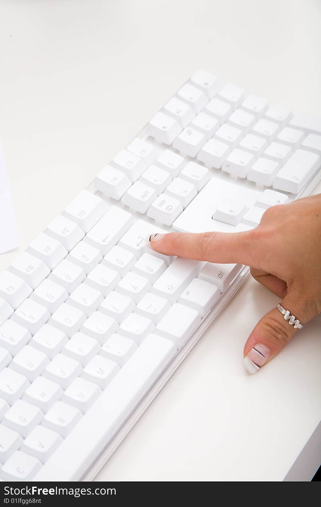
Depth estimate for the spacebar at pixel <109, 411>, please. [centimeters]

51.3 cm

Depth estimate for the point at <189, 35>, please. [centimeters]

71.8 cm

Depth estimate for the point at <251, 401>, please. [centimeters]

52.8 cm

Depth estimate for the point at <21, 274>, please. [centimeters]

55.9 cm

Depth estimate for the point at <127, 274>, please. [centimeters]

56.5 cm

